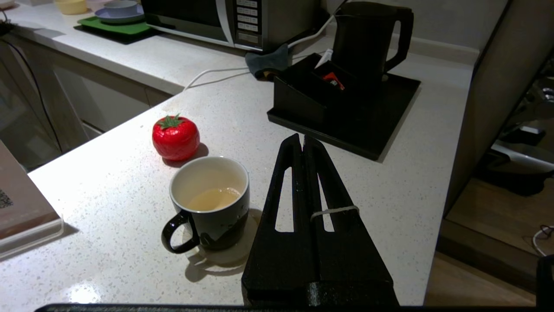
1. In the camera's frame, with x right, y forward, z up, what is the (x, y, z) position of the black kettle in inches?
(6.9, 22.0, 11.2)
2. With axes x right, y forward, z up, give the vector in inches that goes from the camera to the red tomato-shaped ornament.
(-6.5, 17.8, 1.6)
